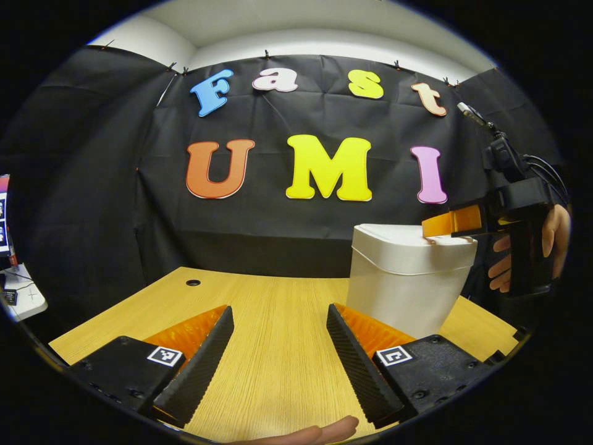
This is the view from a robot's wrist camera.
Q: Is the spot at pixel x=189, y=300 or the spot at pixel x=227, y=240 the nearer one?
A) the spot at pixel x=227, y=240
B) the spot at pixel x=189, y=300
A: B) the spot at pixel x=189, y=300
Q: Is it the case that the spot at pixel x=170, y=258 lies farther from the camera than the spot at pixel x=324, y=328?
A) Yes
B) No
A: A) Yes
Q: Camera distance of the spot at pixel x=251, y=283?
A) 368mm
B) 627mm
C) 1068mm
D) 1818mm
A: B) 627mm
Q: Range to the spot at pixel x=152, y=274?
A) 399mm
B) 1137mm
C) 674mm
A: C) 674mm
Q: Estimate the camera's range to the spot at pixel x=319, y=228.
A) 2498mm
B) 693mm
C) 1315mm
A: B) 693mm
Q: Estimate how far the spot at pixel x=251, y=283 lies from the spot at pixel x=319, y=228 in the physical scene.
A) 556mm
B) 183mm
C) 319mm
A: C) 319mm
